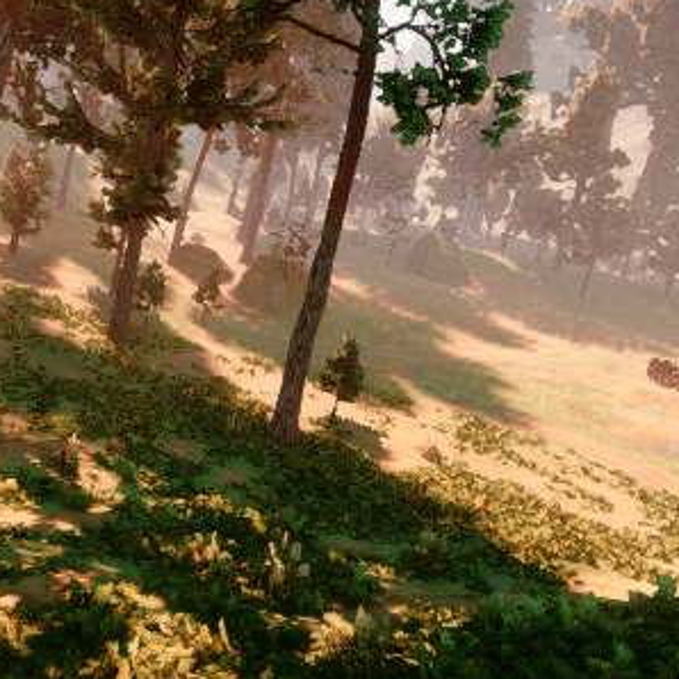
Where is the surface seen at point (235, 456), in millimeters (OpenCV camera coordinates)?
(-2976, 3124, 20229)

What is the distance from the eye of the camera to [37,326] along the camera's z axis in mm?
30979

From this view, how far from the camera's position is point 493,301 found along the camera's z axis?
81.7 metres

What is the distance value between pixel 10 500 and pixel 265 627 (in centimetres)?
615

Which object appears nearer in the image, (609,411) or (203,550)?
(203,550)

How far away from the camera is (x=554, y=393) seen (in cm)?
4810

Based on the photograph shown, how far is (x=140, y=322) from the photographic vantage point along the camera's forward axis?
38.7 metres

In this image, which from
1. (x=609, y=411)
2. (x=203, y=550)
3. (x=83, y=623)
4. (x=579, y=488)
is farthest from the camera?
(x=609, y=411)

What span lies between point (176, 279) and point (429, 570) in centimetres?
4567

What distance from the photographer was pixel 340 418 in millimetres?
31960

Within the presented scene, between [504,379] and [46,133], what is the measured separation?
106 ft

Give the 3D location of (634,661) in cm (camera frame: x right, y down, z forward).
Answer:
(254, 284, 761)

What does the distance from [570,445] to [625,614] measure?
30433mm

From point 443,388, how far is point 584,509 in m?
15.3

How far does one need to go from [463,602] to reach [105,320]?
92.0ft

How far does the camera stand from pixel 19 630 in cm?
757

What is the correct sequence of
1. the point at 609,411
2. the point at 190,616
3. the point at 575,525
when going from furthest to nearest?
the point at 609,411, the point at 575,525, the point at 190,616

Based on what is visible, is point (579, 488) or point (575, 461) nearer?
point (579, 488)

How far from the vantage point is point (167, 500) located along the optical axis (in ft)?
49.0

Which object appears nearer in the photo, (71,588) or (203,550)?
(71,588)

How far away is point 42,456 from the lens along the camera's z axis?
15527 millimetres

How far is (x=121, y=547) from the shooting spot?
1074cm

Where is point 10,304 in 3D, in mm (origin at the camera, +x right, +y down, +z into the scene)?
(-15705, -1631, 32527)
